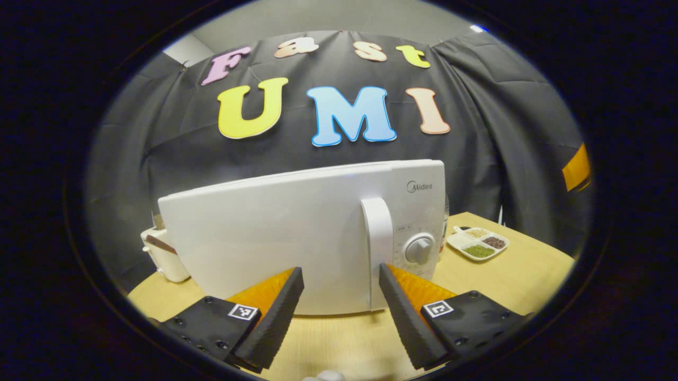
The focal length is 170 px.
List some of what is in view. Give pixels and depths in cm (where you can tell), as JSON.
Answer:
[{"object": "wooden table", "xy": [508, 275]}, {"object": "microwave oven", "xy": [296, 238], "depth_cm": 17.5}, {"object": "door handle", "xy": [377, 248], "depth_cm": 14.9}]

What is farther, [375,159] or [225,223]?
[375,159]

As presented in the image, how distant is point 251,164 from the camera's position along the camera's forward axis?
1.939 ft

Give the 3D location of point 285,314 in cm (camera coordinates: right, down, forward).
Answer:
(-3.7, 9.5, 8.4)

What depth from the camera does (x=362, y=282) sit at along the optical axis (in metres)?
0.19

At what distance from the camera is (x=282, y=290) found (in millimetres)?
103

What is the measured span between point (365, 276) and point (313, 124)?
2.064ft

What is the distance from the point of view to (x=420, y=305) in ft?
0.25

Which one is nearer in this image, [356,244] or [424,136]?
[356,244]

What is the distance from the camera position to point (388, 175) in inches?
6.76

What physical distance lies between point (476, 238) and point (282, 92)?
973mm

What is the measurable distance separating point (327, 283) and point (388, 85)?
90.0 centimetres

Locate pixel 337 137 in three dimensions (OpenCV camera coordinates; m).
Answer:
(-0.005, -0.249, 0.636)

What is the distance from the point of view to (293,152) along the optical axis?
61.8cm

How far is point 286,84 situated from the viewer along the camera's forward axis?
0.60 m

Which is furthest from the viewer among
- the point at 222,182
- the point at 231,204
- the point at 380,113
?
the point at 380,113

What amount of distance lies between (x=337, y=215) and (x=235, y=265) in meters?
0.16

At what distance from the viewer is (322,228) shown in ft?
0.57
